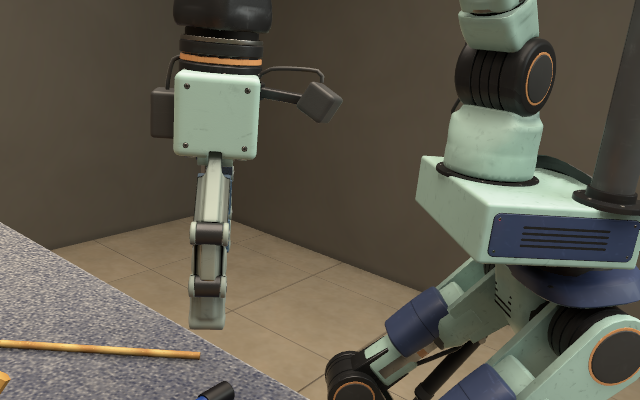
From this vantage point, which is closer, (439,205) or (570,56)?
(439,205)

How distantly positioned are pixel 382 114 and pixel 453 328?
1.549m

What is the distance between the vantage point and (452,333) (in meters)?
1.009

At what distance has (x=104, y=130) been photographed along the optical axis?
2575 millimetres

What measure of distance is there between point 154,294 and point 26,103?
930 millimetres

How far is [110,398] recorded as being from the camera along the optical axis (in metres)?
0.512

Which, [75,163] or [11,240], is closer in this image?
[11,240]

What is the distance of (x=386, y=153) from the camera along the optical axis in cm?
245.5

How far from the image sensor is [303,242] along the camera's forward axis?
2837 millimetres

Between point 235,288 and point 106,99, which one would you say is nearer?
point 235,288

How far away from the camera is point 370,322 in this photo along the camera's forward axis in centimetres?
215.5

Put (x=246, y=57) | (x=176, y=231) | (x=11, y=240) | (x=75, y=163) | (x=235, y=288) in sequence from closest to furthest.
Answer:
(x=246, y=57) < (x=11, y=240) < (x=235, y=288) < (x=75, y=163) < (x=176, y=231)

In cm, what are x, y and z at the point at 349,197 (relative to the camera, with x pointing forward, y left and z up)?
(261.6, -13.7, 1.2)

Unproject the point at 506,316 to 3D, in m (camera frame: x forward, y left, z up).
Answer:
(0.928, -0.307, -0.192)

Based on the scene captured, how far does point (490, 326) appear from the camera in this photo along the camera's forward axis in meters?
1.011

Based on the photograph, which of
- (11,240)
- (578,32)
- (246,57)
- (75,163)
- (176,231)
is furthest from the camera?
(176,231)

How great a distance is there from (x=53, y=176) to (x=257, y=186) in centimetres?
98.2

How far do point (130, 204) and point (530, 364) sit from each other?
2322mm

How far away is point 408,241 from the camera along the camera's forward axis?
2.462 meters

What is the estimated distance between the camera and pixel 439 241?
93.28 inches

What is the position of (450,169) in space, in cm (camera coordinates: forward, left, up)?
(82.3, -19.1, 4.5)

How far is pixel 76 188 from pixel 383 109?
4.644 feet

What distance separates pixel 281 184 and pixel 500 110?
212.6cm
